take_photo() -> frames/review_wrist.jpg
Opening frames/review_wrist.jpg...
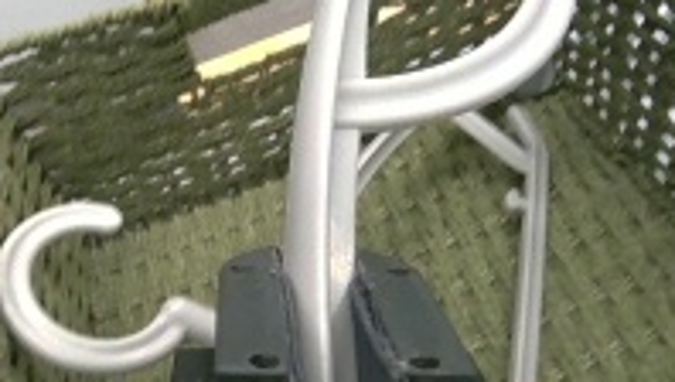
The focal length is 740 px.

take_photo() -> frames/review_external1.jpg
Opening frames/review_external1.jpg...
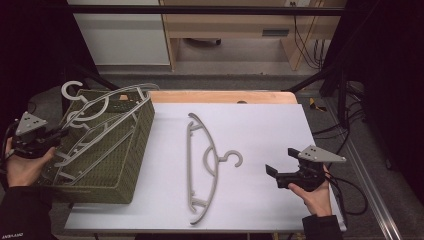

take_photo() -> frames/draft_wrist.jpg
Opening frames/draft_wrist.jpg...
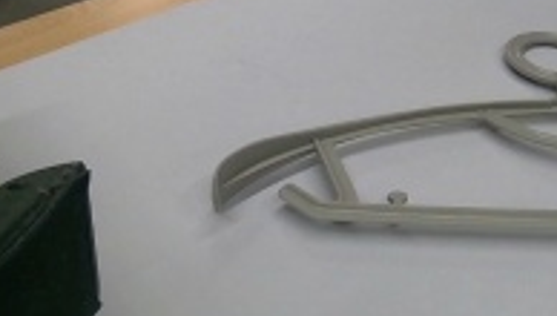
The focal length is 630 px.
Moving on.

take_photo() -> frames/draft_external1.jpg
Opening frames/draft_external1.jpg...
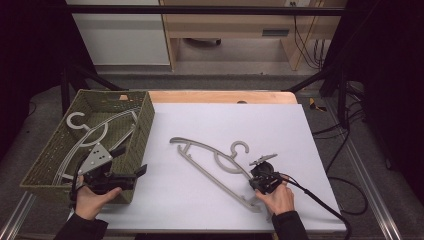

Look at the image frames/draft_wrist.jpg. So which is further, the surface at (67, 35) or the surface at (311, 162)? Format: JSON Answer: {"answer": "surface at (67, 35)"}
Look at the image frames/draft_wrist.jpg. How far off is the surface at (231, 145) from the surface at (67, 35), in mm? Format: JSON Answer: {"answer_mm": 208}
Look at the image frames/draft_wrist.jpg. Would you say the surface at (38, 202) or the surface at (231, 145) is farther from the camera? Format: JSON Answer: {"answer": "surface at (231, 145)"}
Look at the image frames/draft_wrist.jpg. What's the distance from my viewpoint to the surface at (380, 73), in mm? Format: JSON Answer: {"answer_mm": 408}
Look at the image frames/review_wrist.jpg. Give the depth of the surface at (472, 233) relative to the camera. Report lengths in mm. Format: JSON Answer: {"answer_mm": 336}
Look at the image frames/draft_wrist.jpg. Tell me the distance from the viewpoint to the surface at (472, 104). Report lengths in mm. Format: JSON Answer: {"answer_mm": 369}
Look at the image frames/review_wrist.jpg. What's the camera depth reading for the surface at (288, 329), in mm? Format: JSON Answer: {"answer_mm": 88}
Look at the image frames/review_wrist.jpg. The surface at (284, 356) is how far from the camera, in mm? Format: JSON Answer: {"answer_mm": 81}
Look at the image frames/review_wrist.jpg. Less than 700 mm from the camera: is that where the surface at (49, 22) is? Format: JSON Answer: {"answer": false}
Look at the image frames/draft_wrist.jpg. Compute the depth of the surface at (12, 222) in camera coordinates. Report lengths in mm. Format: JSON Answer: {"answer_mm": 76}
